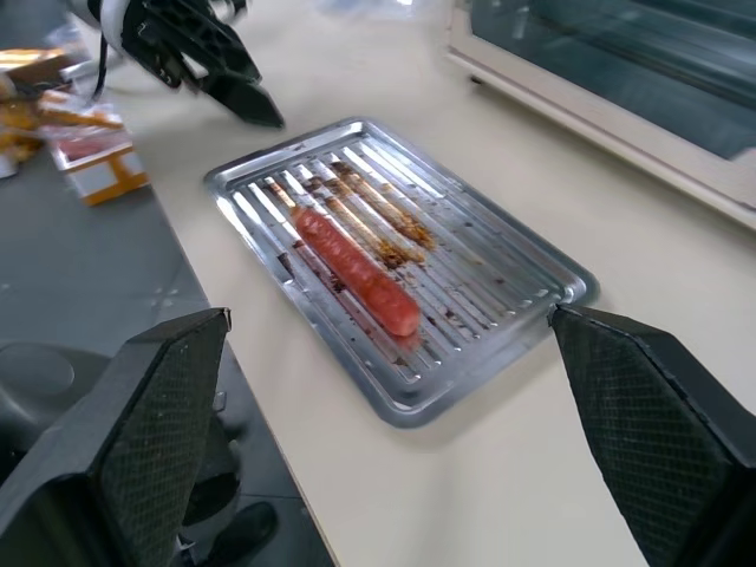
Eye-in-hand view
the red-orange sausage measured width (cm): 2.0
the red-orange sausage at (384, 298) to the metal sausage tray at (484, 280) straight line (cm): 6.6
